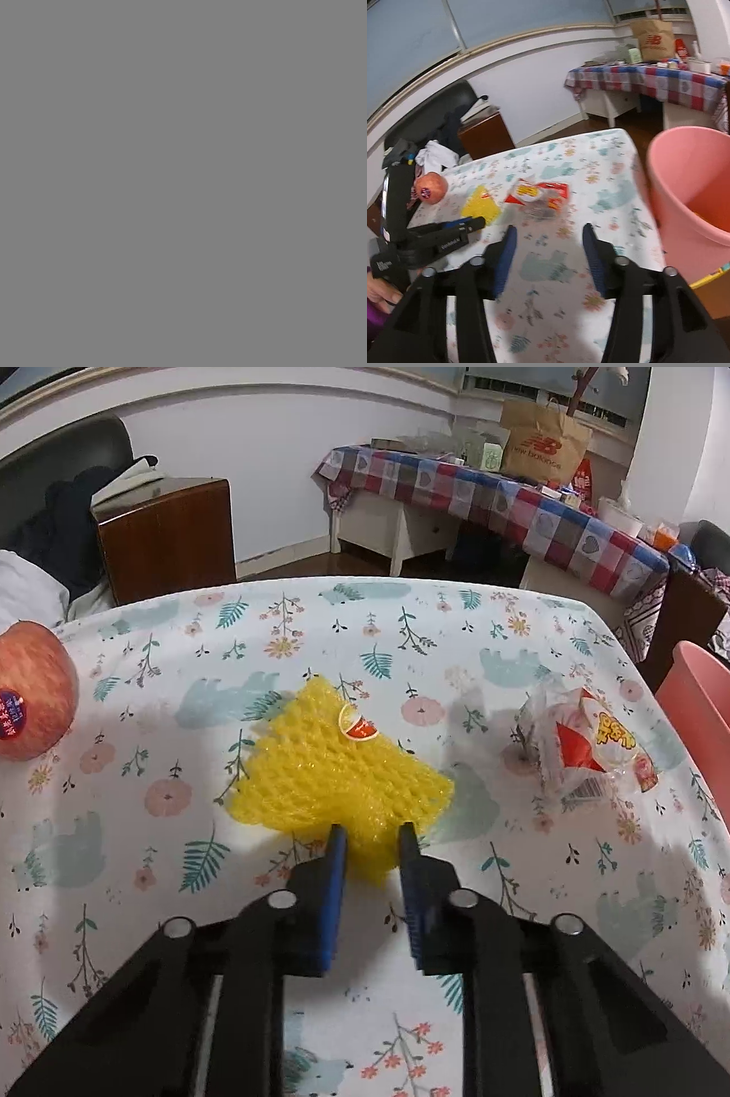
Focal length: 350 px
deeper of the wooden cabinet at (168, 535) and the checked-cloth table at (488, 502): checked-cloth table
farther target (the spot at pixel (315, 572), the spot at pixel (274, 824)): spot at pixel (315, 572)
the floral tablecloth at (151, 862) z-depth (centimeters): 11.5
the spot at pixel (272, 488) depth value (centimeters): 106.2
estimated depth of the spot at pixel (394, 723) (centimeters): 17.2
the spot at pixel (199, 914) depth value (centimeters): 10.5
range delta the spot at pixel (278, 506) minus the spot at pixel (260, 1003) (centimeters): 110.1
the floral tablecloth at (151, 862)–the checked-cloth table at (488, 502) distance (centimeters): 116.8
